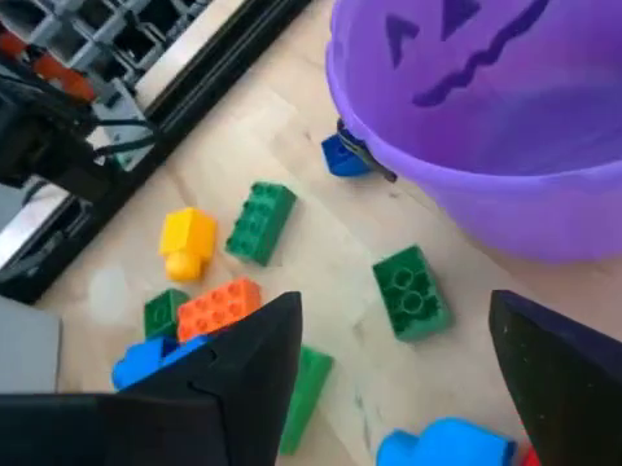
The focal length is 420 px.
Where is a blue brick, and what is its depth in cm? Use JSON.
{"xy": [449, 445], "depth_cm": 19.3}
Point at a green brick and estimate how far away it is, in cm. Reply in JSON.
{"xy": [411, 294], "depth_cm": 24.3}
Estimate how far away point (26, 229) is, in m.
0.531
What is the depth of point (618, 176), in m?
0.112
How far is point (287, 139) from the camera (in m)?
0.381
